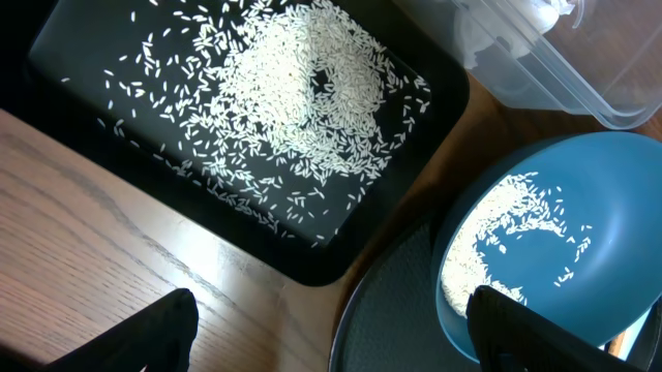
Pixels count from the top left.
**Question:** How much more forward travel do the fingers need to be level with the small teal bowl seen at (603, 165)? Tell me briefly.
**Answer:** Roughly 17.1 cm.

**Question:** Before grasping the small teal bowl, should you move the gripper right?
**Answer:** Yep.

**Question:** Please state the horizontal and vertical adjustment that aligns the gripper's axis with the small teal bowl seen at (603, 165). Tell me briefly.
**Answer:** It's 21.2 cm right and 2.7 cm down.

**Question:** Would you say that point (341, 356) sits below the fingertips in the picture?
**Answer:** Yep.

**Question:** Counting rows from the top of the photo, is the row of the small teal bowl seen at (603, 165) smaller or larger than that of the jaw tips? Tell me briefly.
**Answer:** The row number is smaller for the small teal bowl seen at (603, 165).

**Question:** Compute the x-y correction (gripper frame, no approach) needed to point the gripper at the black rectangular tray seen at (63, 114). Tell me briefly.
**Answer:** Approximately 19.1 cm left and 1.5 cm up.

